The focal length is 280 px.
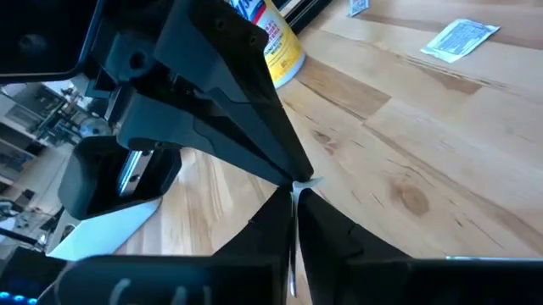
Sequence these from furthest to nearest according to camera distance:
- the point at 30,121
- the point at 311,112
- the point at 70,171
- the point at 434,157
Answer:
the point at 30,121 → the point at 311,112 → the point at 434,157 → the point at 70,171

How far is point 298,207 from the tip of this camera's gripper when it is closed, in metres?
0.015

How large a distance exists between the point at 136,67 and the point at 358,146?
21.8 centimetres

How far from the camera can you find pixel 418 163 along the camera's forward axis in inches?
8.94

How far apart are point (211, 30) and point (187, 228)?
33.3 centimetres

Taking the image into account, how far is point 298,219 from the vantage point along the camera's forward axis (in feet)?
0.317

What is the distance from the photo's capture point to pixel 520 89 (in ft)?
0.685

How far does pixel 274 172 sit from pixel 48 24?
10.2 centimetres

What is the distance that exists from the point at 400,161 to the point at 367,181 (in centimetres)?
3.3

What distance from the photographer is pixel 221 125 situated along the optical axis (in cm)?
11.8

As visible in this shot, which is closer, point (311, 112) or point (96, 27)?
point (96, 27)

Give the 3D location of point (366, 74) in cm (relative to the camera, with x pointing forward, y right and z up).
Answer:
(33.6, 11.5, 9.9)

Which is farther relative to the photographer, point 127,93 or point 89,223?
point 89,223

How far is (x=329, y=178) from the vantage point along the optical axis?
0.279 metres

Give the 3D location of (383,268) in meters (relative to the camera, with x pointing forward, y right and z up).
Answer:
(0.043, 0.018, -0.018)

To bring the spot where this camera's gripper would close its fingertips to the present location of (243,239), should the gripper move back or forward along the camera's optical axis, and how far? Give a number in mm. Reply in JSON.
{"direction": "back", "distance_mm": 45}

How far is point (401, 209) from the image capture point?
0.214 meters

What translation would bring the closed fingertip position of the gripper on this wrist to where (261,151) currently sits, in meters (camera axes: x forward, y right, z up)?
(0.005, -0.015, 0.021)

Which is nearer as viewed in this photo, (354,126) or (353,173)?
(353,173)

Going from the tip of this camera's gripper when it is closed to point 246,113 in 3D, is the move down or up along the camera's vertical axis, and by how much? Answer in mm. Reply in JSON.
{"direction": "up", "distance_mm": 36}

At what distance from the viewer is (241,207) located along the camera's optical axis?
0.341 meters

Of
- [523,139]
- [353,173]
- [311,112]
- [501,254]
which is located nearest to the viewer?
[501,254]

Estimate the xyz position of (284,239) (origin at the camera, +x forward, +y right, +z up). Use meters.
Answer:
(0.066, 0.003, -0.020)

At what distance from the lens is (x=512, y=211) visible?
17.0 centimetres

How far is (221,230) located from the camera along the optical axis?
34.0cm

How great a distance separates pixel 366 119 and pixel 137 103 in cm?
23.8

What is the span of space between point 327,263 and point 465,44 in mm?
297
